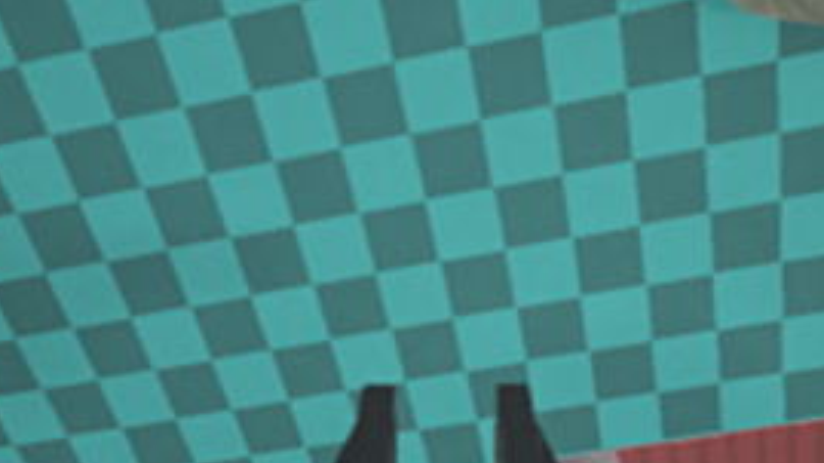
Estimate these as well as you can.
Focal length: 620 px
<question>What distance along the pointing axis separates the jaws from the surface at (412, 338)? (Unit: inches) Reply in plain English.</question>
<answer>Along the tool axis, the surface at (412, 338) sits beyond the tool tip by 3.5 inches.</answer>
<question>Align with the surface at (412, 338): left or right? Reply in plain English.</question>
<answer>The side of the gripper that the surface at (412, 338) is on is the left.</answer>
